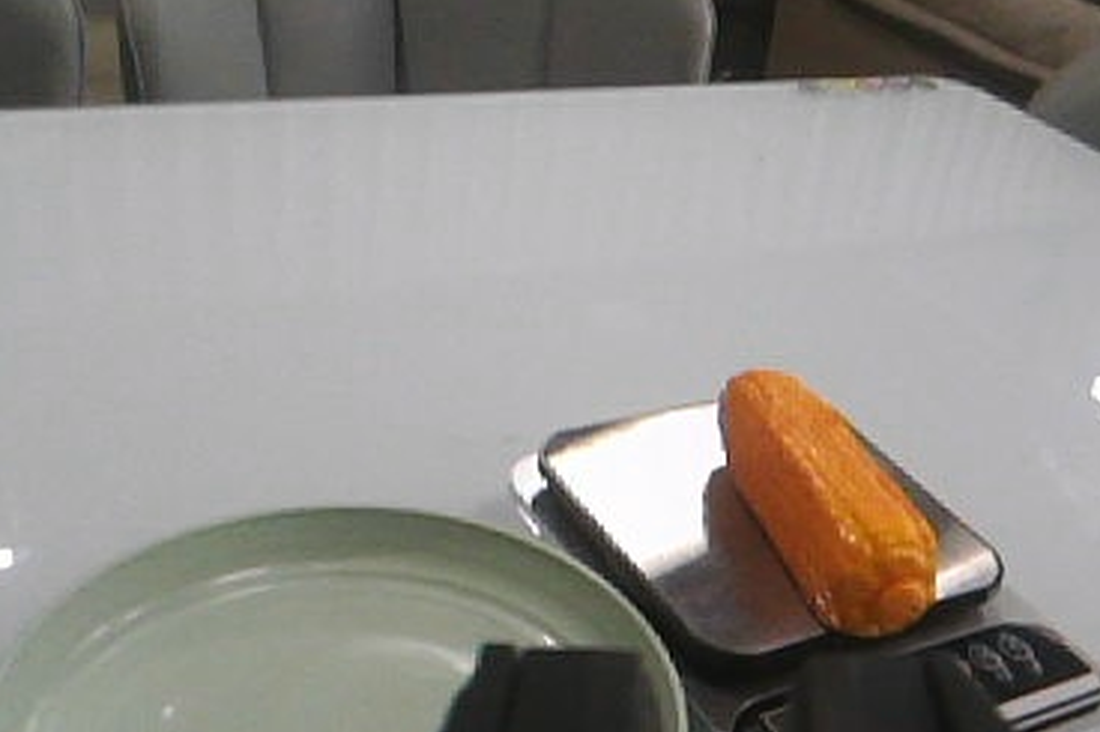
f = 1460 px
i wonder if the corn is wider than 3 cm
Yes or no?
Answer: Yes.
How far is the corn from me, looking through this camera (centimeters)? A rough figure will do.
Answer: 48 cm.
